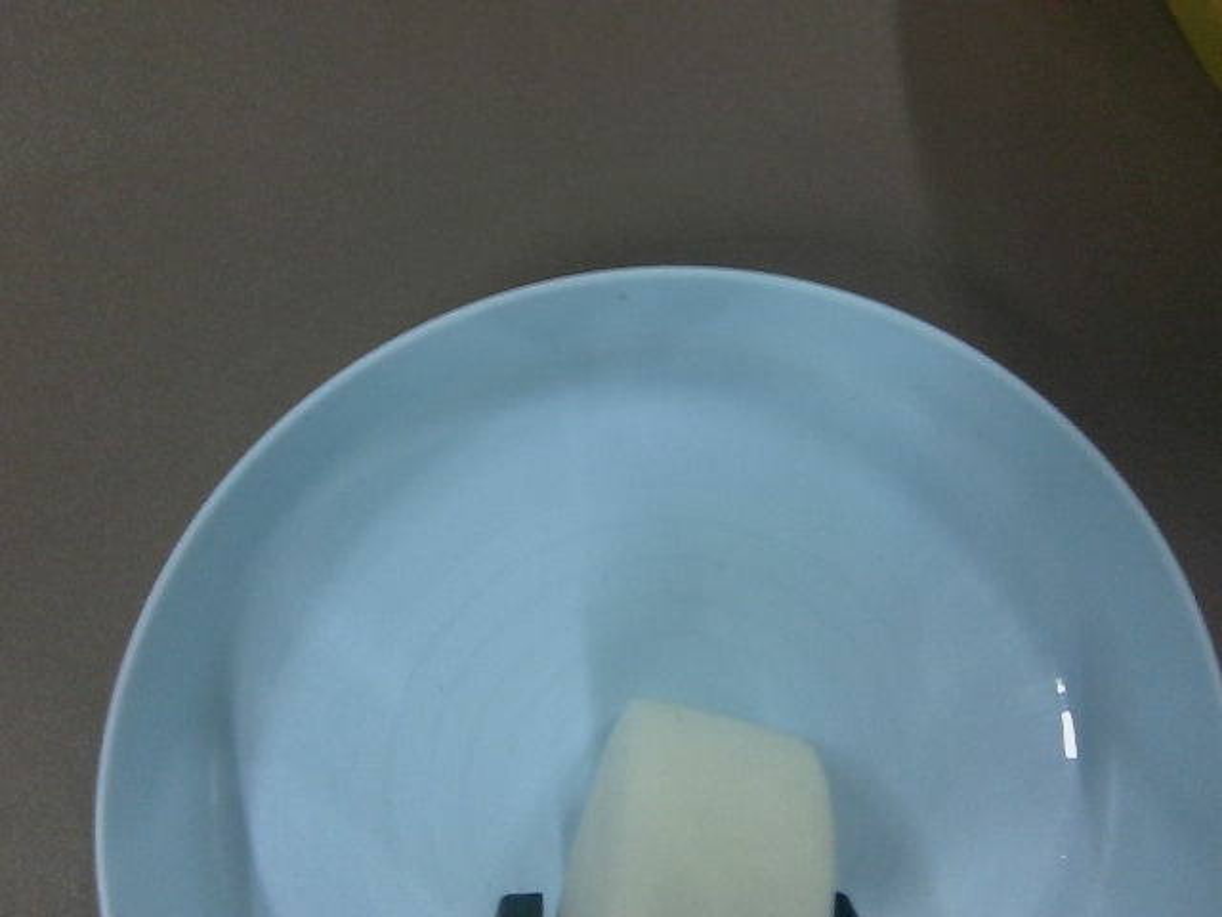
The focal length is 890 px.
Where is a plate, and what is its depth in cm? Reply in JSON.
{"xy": [732, 491], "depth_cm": 15.8}
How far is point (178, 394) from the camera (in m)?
0.158
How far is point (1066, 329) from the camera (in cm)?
16.1
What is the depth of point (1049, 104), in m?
0.160
